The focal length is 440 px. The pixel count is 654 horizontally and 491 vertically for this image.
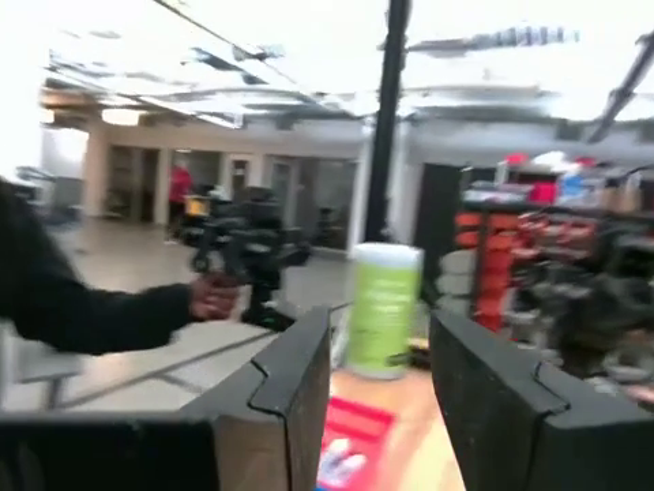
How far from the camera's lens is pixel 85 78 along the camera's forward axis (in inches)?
187.12

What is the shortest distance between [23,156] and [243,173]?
6.946 ft

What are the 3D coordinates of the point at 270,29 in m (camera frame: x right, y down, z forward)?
(-0.499, -1.910, 3.903)

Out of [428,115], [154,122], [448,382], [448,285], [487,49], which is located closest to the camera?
[448,382]

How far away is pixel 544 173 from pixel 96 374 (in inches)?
126.74

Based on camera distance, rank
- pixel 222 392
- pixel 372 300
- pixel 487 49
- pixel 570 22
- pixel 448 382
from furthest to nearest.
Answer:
pixel 487 49 > pixel 570 22 > pixel 372 300 > pixel 448 382 > pixel 222 392

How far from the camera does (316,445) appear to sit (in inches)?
3.30

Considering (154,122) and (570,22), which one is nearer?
(570,22)

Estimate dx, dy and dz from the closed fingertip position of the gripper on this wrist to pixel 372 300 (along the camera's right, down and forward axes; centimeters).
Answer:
(5.9, 6.7, 58.0)

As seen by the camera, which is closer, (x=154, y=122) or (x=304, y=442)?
(x=304, y=442)

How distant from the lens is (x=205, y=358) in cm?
271.9

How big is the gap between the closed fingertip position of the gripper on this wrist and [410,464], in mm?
434

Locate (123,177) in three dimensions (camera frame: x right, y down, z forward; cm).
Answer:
(-242.2, -80.1, 526.6)

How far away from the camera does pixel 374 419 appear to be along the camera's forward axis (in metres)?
0.469

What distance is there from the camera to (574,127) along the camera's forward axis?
426.5 cm

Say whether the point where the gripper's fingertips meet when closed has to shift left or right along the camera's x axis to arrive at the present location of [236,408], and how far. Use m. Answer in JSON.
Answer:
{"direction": "left", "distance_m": 0.024}

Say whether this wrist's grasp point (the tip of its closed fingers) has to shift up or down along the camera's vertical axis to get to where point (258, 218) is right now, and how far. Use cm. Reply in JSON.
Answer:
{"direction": "up", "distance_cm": 6.6}

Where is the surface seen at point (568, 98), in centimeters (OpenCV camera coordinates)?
(233.8, -141.4, 420.3)

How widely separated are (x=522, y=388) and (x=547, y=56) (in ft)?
14.364

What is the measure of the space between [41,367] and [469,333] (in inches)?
36.11

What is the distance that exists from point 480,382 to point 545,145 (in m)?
4.880

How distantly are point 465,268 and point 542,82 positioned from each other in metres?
2.540

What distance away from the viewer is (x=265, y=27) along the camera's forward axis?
3890 millimetres

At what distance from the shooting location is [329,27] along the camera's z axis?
382.4 cm

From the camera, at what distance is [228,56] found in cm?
430.6

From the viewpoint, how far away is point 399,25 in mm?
740
